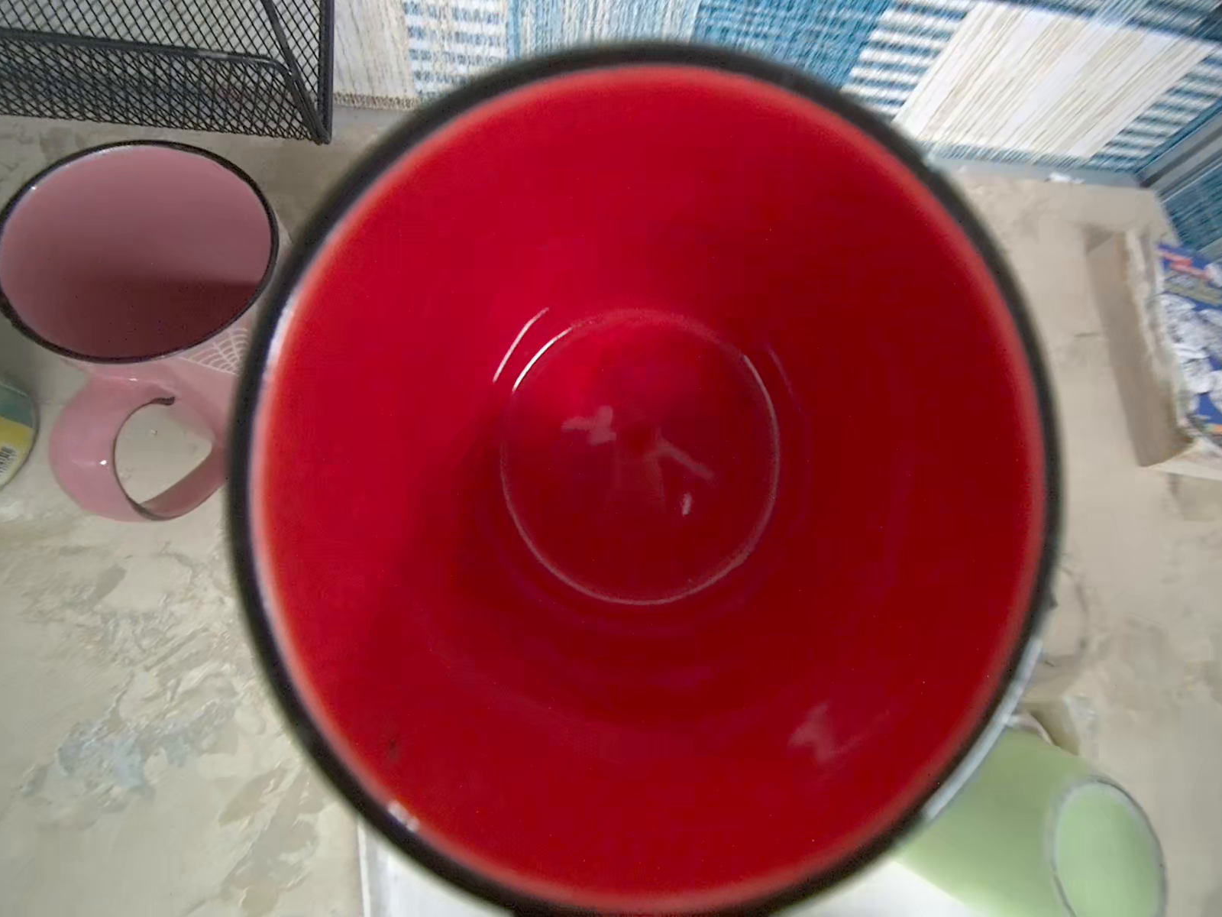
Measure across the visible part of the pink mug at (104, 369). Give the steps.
Real size ≈ 12.7 cm
Edges: (74, 499), (159, 142)
Apparent size = √((159 - 74)² + (499 - 142)²) = 367 px
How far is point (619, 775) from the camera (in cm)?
7.3
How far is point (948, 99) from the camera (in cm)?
45.2
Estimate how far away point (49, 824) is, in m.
0.220
